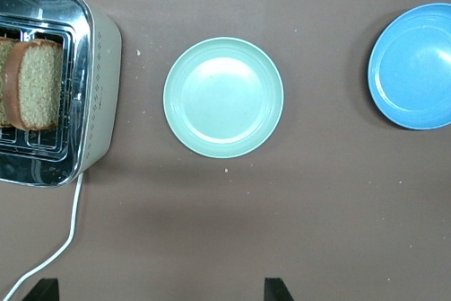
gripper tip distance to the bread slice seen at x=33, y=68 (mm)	322
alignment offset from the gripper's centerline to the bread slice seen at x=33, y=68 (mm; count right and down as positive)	-162, -138
